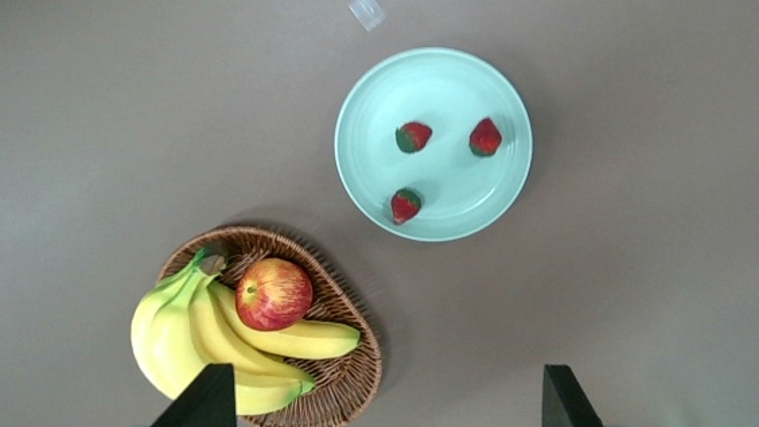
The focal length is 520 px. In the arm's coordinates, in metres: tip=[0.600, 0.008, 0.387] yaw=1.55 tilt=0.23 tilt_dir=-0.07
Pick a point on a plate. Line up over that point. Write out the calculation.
Plate: at (440, 85)
Where the gripper would land: (416, 121)
Offset right in the picture ~ 0.025 m
Offset up in the picture ~ 0.034 m
Picture right, in the arm's axes = (cos(yaw), sin(yaw)) = (cos(1.55), sin(1.55)) = (0.021, 1.000)
Picture up, in the arm's axes = (-sin(yaw), cos(yaw)) = (-1.000, 0.021)
Move = offset right * picture right + offset up * picture up = 0.025 * (0.021, 1.000) + 0.034 * (-1.000, 0.021) = (-0.033, 0.026) m
Target = tip + move = (0.600, 0.008) + (-0.033, 0.026) = (0.567, 0.034) m
Length of the move = sqrt((-0.033)**2 + 0.026**2) = 0.042 m
Lined up before moving (within 0.02 m)? 0.042 >= 0.02, so no
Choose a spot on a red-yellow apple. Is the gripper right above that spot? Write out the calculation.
Red-yellow apple: at (273, 295)
Where the gripper would land: (416, 121)
Offset right in the picture ~ -0.146 m
Offset up in the picture ~ -0.159 m
Picture right, in the arm's axes = (cos(yaw), sin(yaw)) = (cos(1.55), sin(1.55)) = (0.021, 1.000)
Picture up, in the arm's axes = (-sin(yaw), cos(yaw)) = (-1.000, 0.021)
Move = offset right * picture right + offset up * picture up = -0.146 * (0.021, 1.000) + (-0.159) * (-1.000, 0.021) = (0.156, -0.149) m
Target = tip + move = (0.600, 0.008) + (0.156, -0.149) = (0.756, -0.141) m
Length of the move = sqrt(0.156**2 + (-0.149)**2) = 0.216 m
Lined up (within 0.02 m)? 0.216 >= 0.02, so no
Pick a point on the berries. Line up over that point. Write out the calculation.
Berries: at (408, 205)
Where the gripper would land: (416, 121)
Offset right in the picture ~ -0.010 m
Offset up in the picture ~ -0.082 m
Picture right, in the arm's axes = (cos(yaw), sin(yaw)) = (cos(1.55), sin(1.55)) = (0.021, 1.000)
Picture up, in the arm's axes = (-sin(yaw), cos(yaw)) = (-1.000, 0.021)
Move = offset right * picture right + offset up * picture up = -0.010 * (0.021, 1.000) + (-0.082) * (-1.000, 0.021) = (0.082, -0.012) m
Target = tip + move = (0.600, 0.008) + (0.082, -0.012) = (0.682, -0.004) m
Length of the move = sqrt(0.082**2 + (-0.012)**2) = 0.083 m
Lined up before moving (within 0.02 m)? 0.083 >= 0.02, so no
